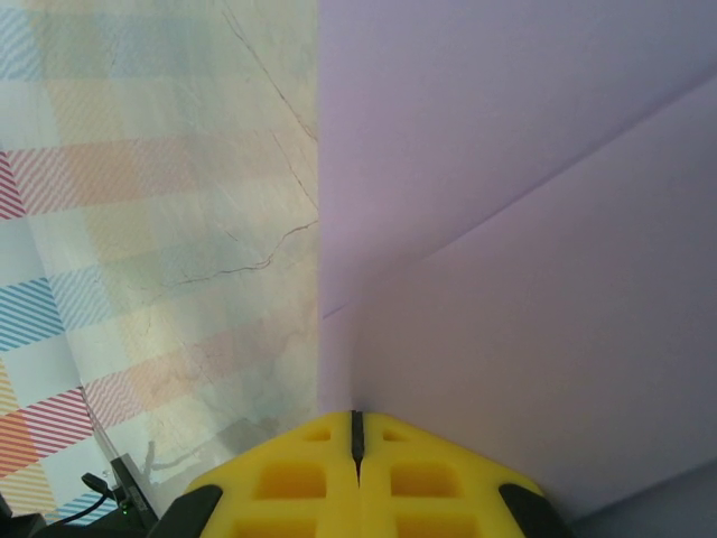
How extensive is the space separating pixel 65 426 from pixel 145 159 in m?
0.639

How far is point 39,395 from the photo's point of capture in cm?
60.8

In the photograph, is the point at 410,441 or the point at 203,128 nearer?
the point at 410,441

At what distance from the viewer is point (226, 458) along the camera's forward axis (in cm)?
17.9

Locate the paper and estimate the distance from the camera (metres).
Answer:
(538, 224), 0.053 metres

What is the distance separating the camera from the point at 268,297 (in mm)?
112

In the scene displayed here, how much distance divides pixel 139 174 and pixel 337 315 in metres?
0.116

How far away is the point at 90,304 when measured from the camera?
0.348 metres

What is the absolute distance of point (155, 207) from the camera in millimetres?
160

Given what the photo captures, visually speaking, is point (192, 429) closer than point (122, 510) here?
Yes

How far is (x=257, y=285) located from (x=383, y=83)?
6.6cm

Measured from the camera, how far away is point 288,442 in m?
0.076

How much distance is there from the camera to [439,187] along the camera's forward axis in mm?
62

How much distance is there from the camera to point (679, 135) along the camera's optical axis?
0.041m

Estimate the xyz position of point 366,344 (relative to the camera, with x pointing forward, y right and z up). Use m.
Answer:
(0.086, 0.003, -0.014)

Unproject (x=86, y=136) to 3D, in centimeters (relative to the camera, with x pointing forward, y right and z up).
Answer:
(20.8, -12.7, 6.4)

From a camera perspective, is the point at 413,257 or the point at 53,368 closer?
the point at 413,257
